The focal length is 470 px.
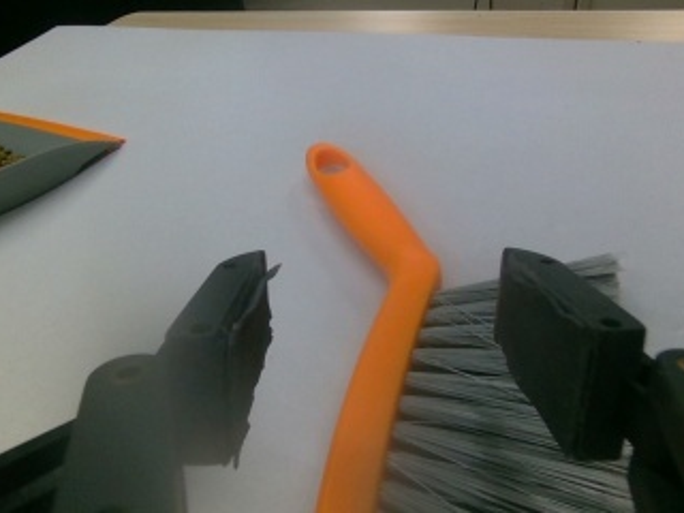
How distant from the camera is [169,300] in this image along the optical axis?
200 millimetres

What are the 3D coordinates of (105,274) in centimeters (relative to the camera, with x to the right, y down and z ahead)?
(-11.2, 0.9, 22.0)

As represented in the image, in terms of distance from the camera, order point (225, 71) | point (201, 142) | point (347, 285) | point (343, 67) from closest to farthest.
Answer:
point (347, 285), point (201, 142), point (343, 67), point (225, 71)

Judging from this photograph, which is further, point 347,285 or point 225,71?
point 225,71

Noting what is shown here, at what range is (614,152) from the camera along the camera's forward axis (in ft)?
0.71

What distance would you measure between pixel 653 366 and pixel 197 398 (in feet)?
0.22

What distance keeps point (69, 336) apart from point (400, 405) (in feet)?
0.47

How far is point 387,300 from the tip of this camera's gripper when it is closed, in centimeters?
5.9

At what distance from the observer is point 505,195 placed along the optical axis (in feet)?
0.68

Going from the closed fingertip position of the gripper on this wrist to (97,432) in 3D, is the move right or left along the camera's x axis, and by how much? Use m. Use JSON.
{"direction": "left", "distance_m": 0.038}

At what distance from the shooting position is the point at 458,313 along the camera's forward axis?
0.16m

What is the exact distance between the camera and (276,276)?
0.20 m

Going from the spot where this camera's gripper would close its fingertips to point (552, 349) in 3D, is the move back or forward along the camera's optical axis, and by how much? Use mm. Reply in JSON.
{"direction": "back", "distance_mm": 36}

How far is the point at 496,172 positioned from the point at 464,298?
0.08 m

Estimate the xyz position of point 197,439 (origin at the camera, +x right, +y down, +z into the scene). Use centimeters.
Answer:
(-2.2, 2.8, 7.1)

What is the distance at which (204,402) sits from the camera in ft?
0.23

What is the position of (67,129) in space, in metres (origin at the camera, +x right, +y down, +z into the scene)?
(-0.199, -0.092, 0.336)

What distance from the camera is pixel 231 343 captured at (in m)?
0.07

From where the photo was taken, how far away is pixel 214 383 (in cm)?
6.9

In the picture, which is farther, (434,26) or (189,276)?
(434,26)

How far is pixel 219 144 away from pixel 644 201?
227 mm

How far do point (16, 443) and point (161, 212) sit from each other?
123mm

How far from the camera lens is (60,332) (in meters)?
0.20

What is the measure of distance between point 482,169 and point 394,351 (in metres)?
0.11

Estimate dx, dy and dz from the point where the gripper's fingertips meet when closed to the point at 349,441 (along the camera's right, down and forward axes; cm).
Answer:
(-0.7, 4.8, 2.5)

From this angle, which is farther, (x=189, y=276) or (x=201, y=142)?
(x=201, y=142)

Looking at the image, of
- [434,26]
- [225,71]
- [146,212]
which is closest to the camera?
[146,212]
